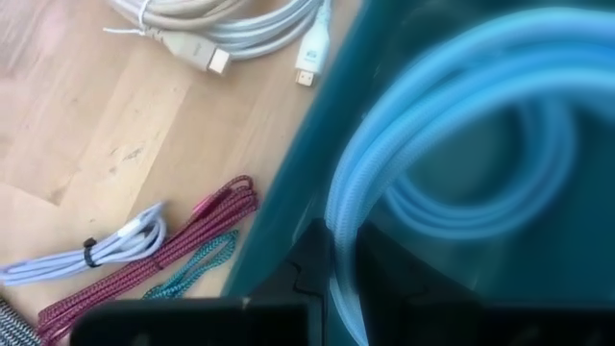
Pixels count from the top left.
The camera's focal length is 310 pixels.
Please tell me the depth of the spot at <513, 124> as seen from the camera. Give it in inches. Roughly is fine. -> 9 inches
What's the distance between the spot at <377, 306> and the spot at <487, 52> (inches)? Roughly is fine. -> 3 inches
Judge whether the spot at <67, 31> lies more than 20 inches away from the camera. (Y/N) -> N
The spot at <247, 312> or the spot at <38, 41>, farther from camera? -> the spot at <38, 41>
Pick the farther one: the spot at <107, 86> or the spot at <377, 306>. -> the spot at <107, 86>
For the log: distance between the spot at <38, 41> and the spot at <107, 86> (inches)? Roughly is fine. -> 2 inches
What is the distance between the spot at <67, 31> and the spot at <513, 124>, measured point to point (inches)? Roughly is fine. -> 13 inches
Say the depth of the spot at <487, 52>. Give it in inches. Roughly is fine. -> 3 inches
